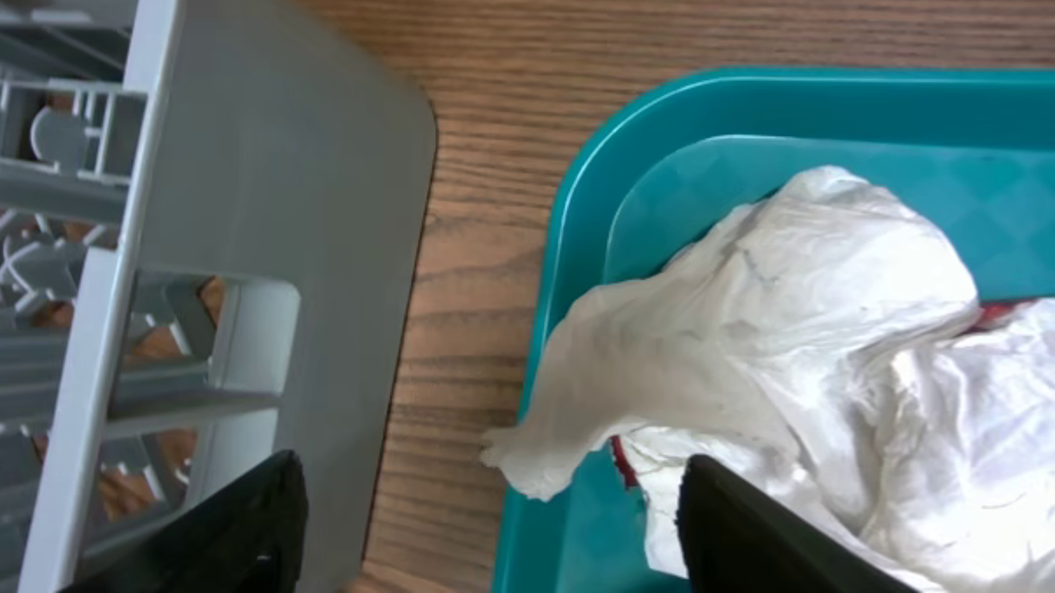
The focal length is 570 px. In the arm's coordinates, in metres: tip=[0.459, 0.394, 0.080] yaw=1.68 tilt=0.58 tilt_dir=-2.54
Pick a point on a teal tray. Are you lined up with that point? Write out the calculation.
Teal tray: at (943, 132)
Where the gripper would land: (529, 448)
Gap right in the image ~ 0.100 m
Gap up in the image ~ 0.078 m
Image right, in the arm's axes = (cos(yaw), sin(yaw)) = (cos(1.68), sin(1.68)) = (-0.109, 0.994)
Image up, in the arm's axes = (-sin(yaw), cos(yaw)) = (-0.994, -0.109)
Move = gap right * image right + gap up * image up = 0.100 * (-0.109, 0.994) + 0.078 * (-0.994, -0.109) = (-0.088, 0.091) m
Target = tip + move = (0.459, 0.394) + (-0.088, 0.091) = (0.371, 0.485) m
Distance to move = sqrt((-0.088)**2 + 0.091**2) = 0.127 m
Lined up (within 0.02 m)? 0.127 >= 0.02, so no
